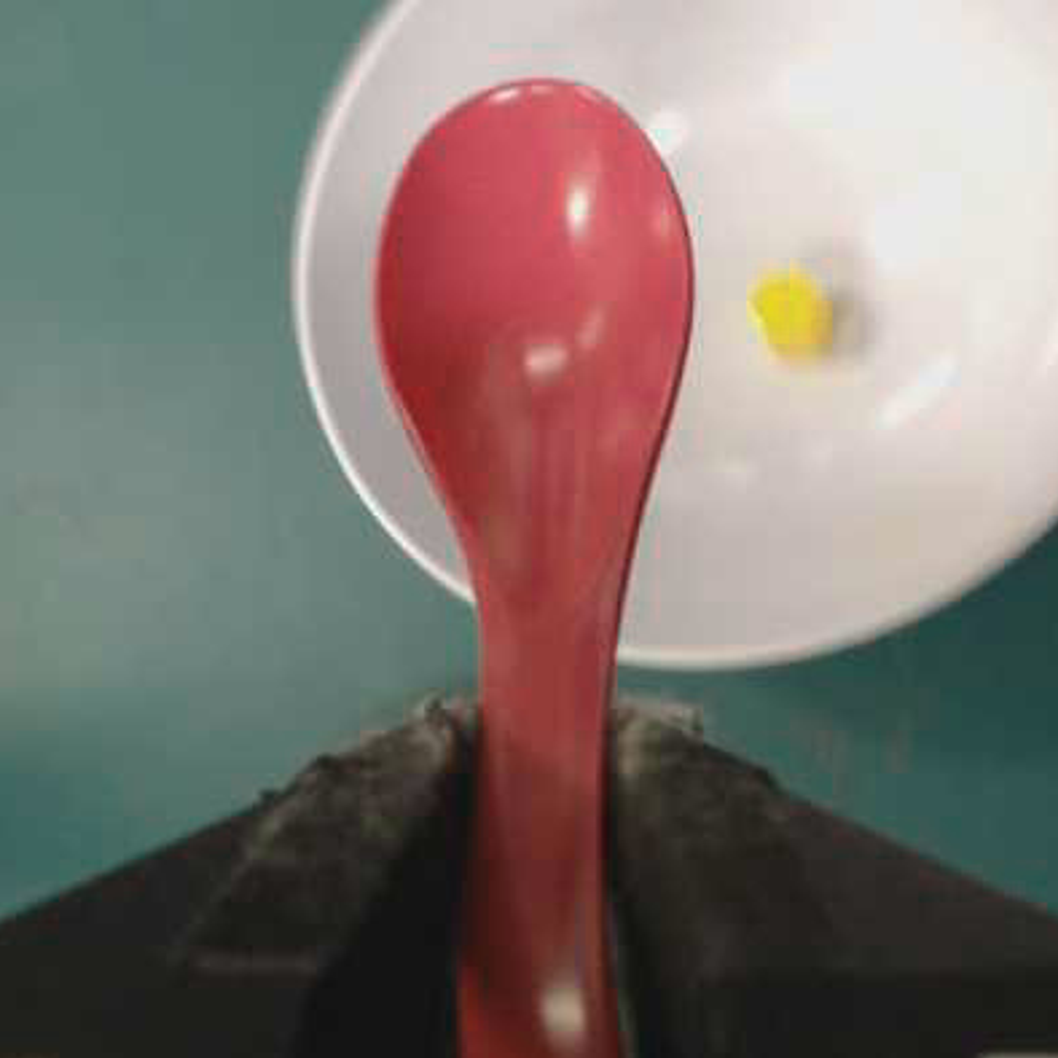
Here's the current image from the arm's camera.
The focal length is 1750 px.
[request] Checking: how far is the block from my camera right now (millimetres)?
[reply] 326
[request] Judging by the image, how wide do you think the block is (millimetres)?
[reply] 13
[request] What's the distance from my viewpoint to the bowl (millimetres)?
[reply] 292
[request] Between the block at pixel (790, 315) and the bowl at pixel (1008, 482), how far is it (millimetres)?
[reply] 58
